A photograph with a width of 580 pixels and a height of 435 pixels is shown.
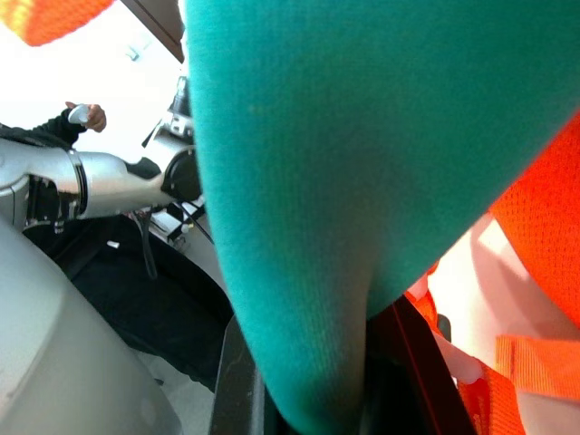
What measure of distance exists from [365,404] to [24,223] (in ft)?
1.01

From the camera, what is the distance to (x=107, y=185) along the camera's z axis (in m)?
0.32

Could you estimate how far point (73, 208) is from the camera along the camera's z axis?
30.8 centimetres

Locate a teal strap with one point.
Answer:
(290,227)

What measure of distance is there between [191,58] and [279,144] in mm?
16

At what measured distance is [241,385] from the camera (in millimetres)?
60

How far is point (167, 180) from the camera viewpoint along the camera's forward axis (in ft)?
1.17

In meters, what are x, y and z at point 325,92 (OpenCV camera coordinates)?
(0.006, -0.017, 0.050)

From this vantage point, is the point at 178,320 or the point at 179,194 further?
the point at 178,320

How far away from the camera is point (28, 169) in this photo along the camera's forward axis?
0.912ft

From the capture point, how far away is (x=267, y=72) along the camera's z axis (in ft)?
0.15

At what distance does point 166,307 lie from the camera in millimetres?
895

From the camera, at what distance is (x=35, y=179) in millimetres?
281

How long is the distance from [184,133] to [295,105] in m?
0.34

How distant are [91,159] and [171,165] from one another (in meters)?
0.07

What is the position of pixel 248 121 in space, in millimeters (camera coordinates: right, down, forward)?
(-5, -13, 48)

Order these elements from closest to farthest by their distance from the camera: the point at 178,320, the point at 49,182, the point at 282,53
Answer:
the point at 282,53
the point at 49,182
the point at 178,320

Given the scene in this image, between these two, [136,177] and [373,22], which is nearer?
[373,22]
